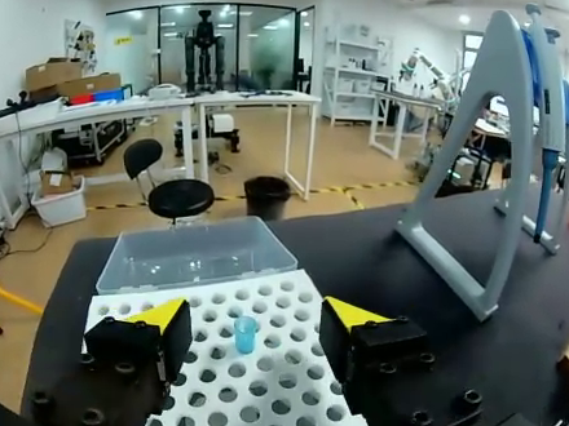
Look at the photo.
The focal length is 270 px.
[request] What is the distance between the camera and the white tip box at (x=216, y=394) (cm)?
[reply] 9.1 cm
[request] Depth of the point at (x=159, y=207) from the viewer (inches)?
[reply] 43.9 in
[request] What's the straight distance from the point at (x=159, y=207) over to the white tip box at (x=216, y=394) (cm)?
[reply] 115.0 cm
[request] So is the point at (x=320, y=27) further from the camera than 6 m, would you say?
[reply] no
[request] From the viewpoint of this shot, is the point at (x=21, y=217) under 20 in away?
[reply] no
